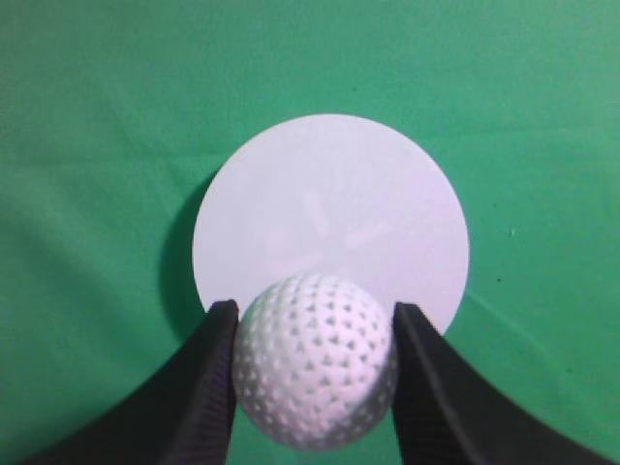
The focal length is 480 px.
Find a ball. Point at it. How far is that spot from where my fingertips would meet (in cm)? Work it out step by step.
Where the fingertips would meet: pixel (319, 341), depth ≈ 12.0 cm
Ball: pixel (316, 372), depth ≈ 9.6 cm
Ahead = object depth − fingertip depth = 9.6 − 12.0 = -2.4 cm
Right of the fingertips ≈ -0.1 cm
Down from the fingertips ≈ 0.0 cm
Distance = √(ahead² + right² + down²) = √((-2.4)² + (-0.1)² + 0.0²) = 2.4 cm
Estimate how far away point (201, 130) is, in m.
0.234
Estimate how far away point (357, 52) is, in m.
0.231
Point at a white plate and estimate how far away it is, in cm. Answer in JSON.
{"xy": [329, 216], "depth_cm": 21.7}
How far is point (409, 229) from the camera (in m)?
0.215
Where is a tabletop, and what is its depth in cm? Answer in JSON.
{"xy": [88, 144], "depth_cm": 23.7}
